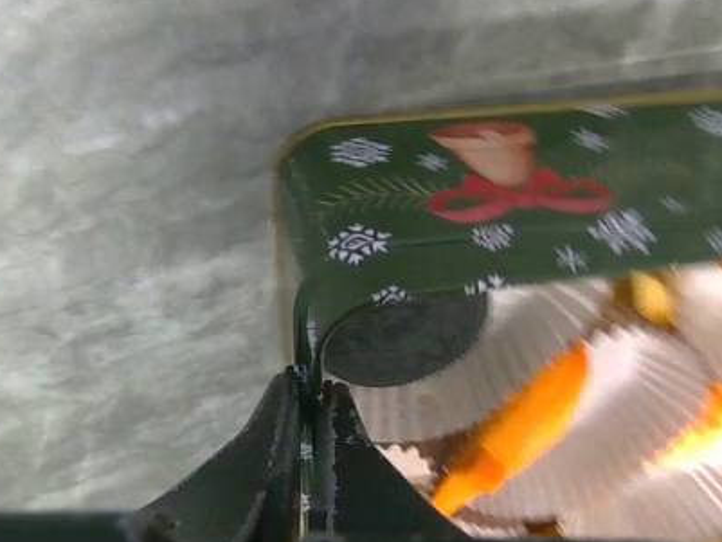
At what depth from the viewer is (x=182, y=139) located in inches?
5.75

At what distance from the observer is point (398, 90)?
0.508 feet

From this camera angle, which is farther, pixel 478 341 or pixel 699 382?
pixel 699 382

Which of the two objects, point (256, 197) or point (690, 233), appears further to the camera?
point (256, 197)

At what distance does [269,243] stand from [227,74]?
1.75 inches

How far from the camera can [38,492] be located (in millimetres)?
203

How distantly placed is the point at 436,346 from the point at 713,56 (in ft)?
0.324

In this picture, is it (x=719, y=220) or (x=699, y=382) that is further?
(x=699, y=382)

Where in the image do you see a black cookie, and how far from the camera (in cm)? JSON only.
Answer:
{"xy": [404, 339], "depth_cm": 17.7}

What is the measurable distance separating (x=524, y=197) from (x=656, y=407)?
105 millimetres

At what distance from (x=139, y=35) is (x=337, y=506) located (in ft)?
0.310

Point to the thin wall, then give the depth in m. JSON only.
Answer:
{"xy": [550, 198], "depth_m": 0.138}

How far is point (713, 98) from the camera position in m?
0.174

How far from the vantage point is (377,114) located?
0.157 m

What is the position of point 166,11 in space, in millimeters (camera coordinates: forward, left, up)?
(129, 35, 47)

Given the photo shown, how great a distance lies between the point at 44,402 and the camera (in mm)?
181

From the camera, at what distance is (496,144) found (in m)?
0.152

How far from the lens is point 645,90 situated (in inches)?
6.97

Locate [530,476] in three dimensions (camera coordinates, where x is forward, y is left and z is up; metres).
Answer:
(0.209, -0.051, -0.062)
